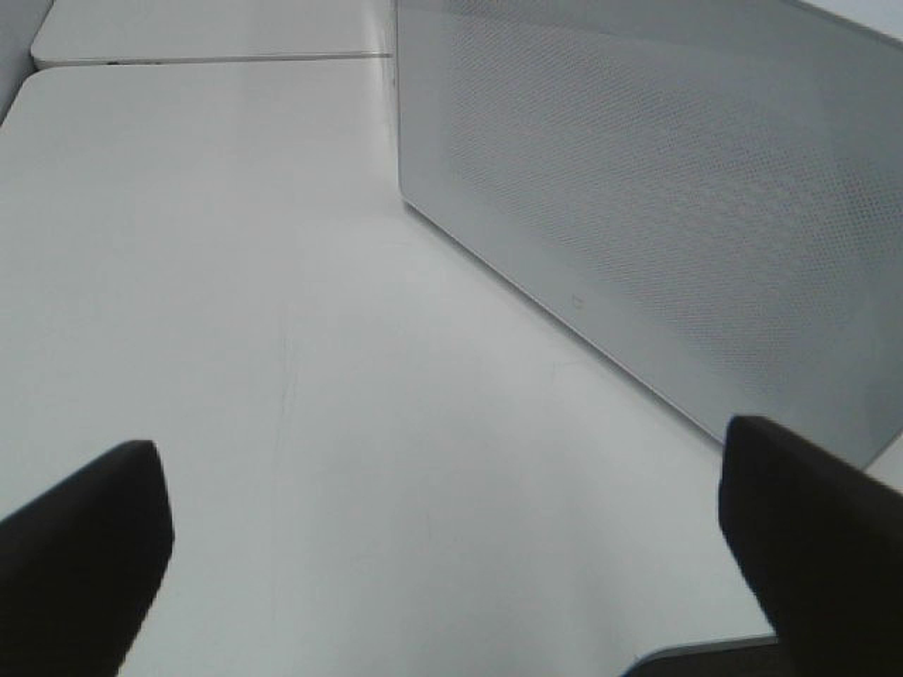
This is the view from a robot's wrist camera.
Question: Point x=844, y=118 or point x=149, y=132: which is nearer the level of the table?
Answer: Point x=149, y=132 is lower.

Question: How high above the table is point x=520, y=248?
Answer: Its height is 4.7cm.

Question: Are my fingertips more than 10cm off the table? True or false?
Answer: true

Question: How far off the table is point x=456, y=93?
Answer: Its height is 13.0cm.

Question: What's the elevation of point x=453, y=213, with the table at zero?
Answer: It's 3.3cm up.

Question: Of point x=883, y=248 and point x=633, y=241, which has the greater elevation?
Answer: Point x=883, y=248 is higher.

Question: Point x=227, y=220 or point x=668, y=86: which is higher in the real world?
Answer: Point x=668, y=86 is higher.

